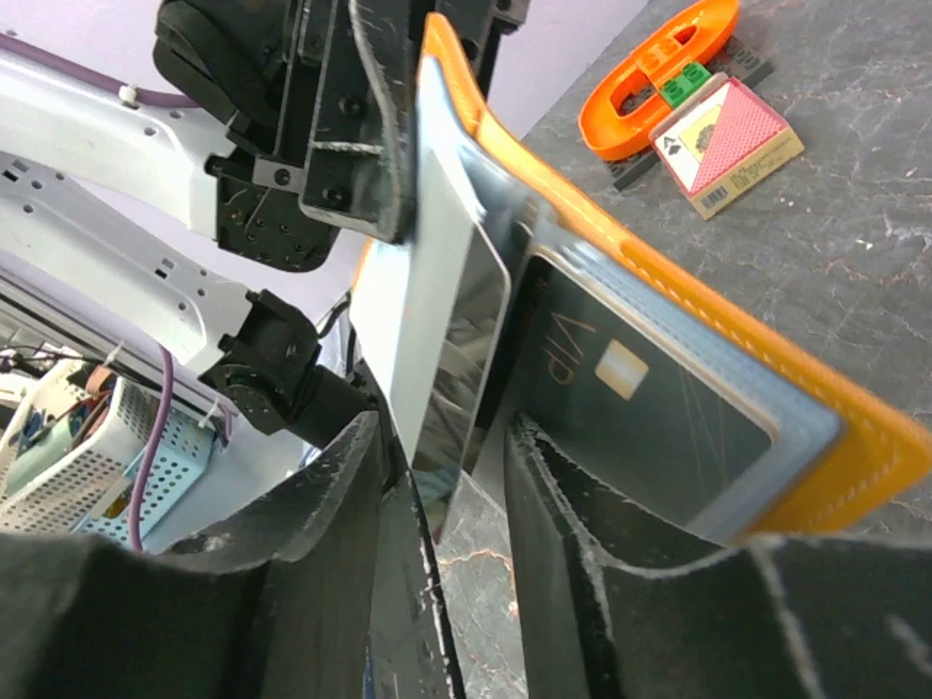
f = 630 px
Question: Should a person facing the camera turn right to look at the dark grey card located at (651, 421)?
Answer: no

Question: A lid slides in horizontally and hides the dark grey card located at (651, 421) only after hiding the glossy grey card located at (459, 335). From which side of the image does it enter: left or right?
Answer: left

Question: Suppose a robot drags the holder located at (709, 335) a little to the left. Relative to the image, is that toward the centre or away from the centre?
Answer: toward the centre

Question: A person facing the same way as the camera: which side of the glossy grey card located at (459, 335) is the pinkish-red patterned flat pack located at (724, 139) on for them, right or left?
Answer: right

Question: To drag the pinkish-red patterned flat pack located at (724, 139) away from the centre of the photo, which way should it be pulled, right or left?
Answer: right

